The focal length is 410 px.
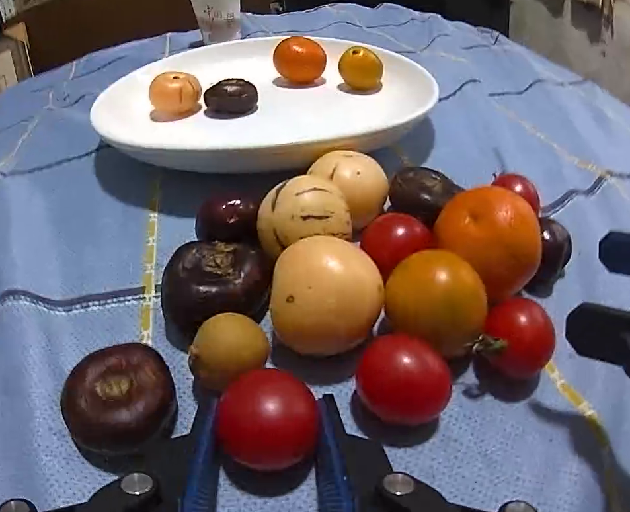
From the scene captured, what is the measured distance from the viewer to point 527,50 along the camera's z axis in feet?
1.535

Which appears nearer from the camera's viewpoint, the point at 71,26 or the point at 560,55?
the point at 71,26

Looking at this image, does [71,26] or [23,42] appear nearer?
[23,42]

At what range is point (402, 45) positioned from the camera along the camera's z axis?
488 millimetres

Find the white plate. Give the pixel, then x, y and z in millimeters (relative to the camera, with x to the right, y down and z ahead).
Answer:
(266, 143), at (-22, -54, 190)

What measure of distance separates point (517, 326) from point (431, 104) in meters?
0.160

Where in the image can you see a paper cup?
(214, 16)

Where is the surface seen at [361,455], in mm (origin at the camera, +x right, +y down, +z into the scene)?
(12, 46, 87)

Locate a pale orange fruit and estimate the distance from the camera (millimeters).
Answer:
(174, 95), 276 millimeters

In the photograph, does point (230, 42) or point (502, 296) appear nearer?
point (502, 296)

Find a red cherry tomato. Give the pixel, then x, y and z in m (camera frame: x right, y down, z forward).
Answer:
(269, 419), at (-0.011, 0.043, 0.100)

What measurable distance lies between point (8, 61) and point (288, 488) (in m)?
1.448

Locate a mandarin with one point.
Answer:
(300, 59)

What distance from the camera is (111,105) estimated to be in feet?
0.884

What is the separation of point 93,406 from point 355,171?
145 millimetres

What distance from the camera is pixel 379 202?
0.190 meters

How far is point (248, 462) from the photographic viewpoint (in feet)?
0.330

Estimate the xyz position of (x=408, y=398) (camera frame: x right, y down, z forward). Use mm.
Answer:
(28, 40, 111)

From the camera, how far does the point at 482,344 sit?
0.422 feet

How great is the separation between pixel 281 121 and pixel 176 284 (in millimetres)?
174

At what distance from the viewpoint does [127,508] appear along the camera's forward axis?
0.199 ft

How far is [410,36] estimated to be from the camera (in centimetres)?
52.9

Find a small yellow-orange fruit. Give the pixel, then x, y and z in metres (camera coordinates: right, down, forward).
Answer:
(359, 67), at (0.039, -0.152, 0.303)
